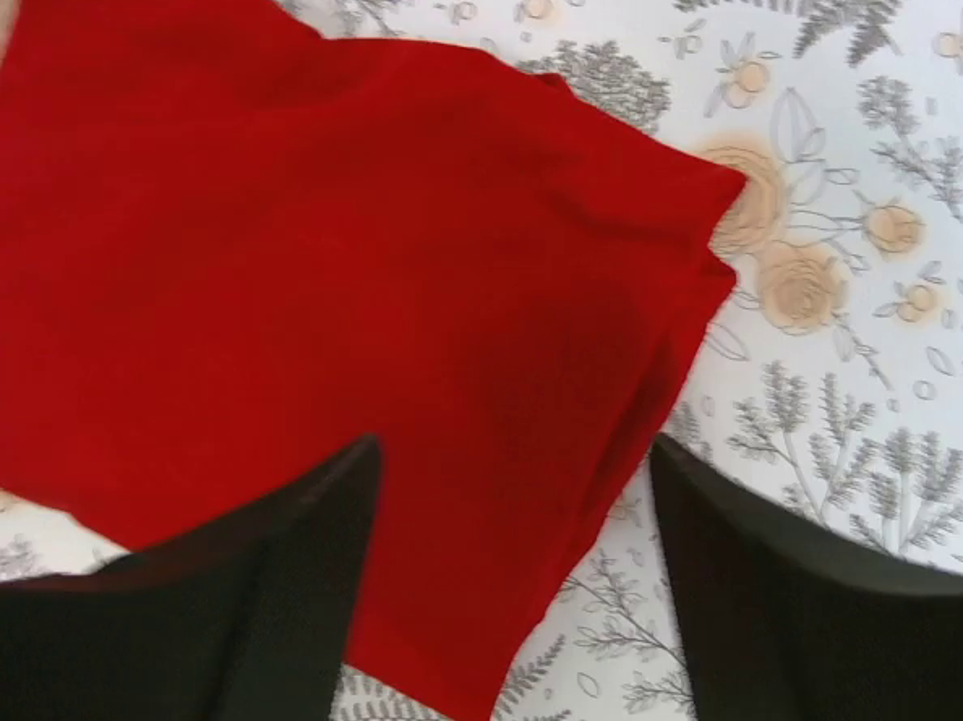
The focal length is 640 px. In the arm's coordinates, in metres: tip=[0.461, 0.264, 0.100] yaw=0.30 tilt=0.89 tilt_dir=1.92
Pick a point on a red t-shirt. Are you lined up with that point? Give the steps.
Red t-shirt: at (326, 245)
Where the gripper would land if lowered vertically: (531, 424)
Gap right in the image ≈ -0.071 m
Gap up in the image ≈ 0.063 m
Image right, in the arm's axes = (cos(yaw), sin(yaw)) = (cos(0.30), sin(0.30)) = (0.955, 0.296)
Image up, in the arm's axes = (-sin(yaw), cos(yaw)) = (-0.296, 0.955)
Move = gap right · image right + gap up · image up = -0.071 · (0.955, 0.296) + 0.063 · (-0.296, 0.955) = (-0.086, 0.039) m
New position = tip + move = (0.461, 0.264) + (-0.086, 0.039) = (0.375, 0.303) m
Length of the move = √((-0.086)² + 0.039²) = 0.094 m
Lined up (within 0.02 m)? 0.094 ≥ 0.02, so no
